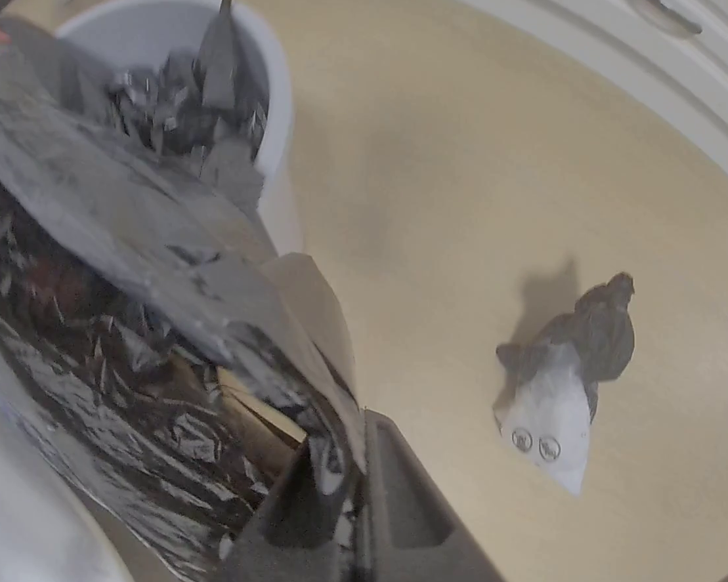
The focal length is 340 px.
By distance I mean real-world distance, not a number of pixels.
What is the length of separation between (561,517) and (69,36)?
64.4 cm

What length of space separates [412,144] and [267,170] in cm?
31.2

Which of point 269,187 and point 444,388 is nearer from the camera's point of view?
point 269,187

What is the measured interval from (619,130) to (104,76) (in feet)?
2.05

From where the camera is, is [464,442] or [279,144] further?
[464,442]

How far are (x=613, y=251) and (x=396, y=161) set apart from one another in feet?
0.99

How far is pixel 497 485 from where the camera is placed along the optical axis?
34.2cm

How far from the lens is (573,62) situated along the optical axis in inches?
16.49

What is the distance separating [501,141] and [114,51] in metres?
0.42

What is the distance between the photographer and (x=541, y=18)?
0.38m

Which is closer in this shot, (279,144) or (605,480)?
(279,144)

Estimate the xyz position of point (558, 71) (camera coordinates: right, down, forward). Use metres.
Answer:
(0.307, -0.326, 0.415)

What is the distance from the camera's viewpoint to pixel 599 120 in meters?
0.41

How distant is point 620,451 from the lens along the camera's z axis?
34.9 cm

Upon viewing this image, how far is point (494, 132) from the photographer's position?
0.40 m

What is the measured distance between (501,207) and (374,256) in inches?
6.44

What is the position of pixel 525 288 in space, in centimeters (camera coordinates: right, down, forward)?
(18.3, 0.1, 36.9)

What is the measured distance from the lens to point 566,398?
0.28 meters

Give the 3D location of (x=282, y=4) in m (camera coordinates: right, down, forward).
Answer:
(-0.129, -0.455, 0.419)

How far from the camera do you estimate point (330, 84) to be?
0.40m

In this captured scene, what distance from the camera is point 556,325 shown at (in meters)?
0.31
